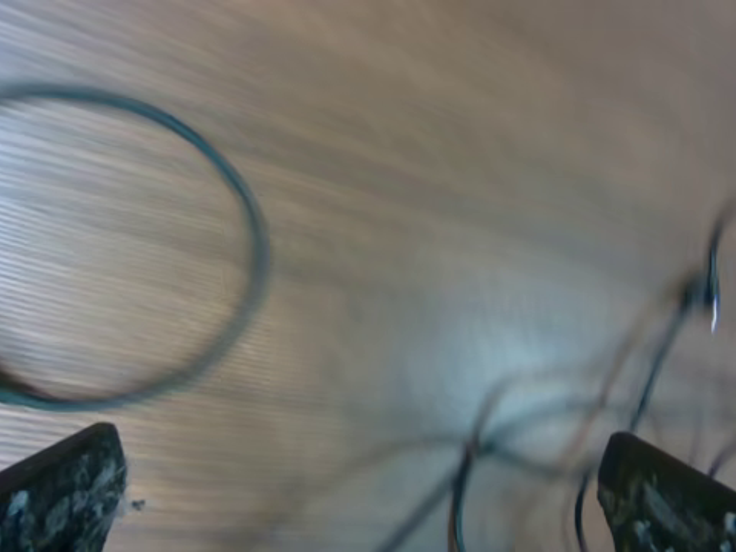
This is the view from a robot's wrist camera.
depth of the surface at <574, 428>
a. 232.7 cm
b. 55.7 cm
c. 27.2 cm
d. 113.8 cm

c. 27.2 cm

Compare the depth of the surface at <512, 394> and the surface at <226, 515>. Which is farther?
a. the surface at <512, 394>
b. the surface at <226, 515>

a. the surface at <512, 394>

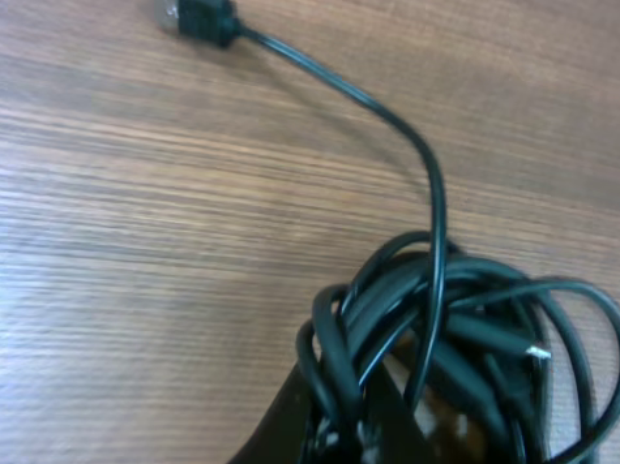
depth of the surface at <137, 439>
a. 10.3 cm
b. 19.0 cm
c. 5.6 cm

a. 10.3 cm

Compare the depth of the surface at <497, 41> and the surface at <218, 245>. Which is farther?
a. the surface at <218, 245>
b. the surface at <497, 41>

b. the surface at <497, 41>

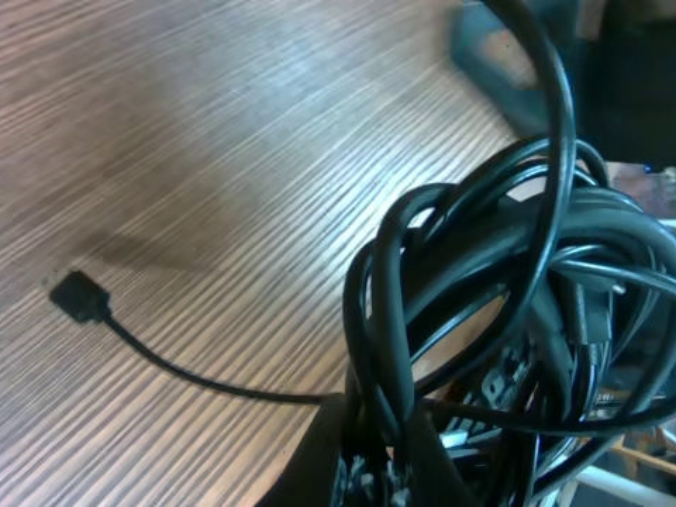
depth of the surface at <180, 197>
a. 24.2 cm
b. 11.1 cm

a. 24.2 cm

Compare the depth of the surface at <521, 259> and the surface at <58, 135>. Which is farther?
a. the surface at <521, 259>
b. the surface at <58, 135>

b. the surface at <58, 135>

